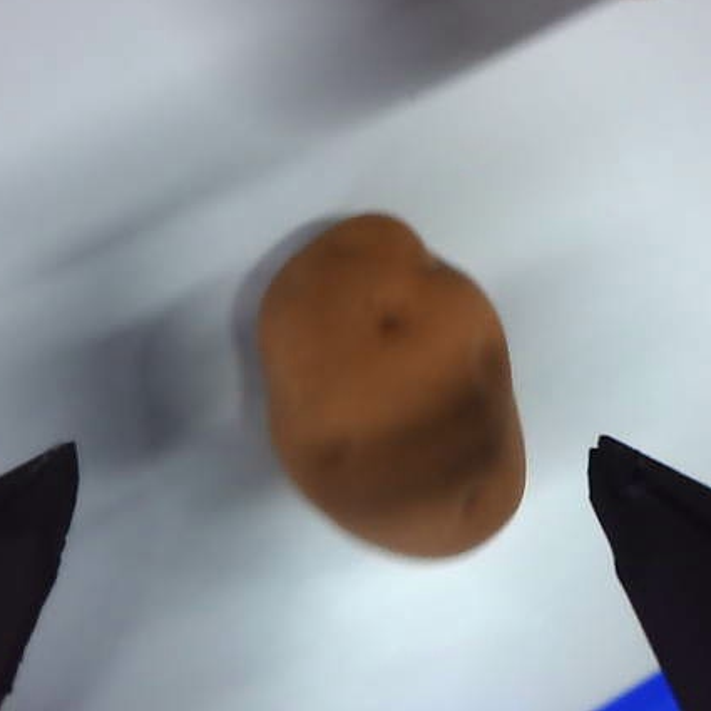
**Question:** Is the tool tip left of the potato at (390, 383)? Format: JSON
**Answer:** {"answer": true}

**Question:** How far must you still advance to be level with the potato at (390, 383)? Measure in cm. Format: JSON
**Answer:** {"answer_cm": 5.5}

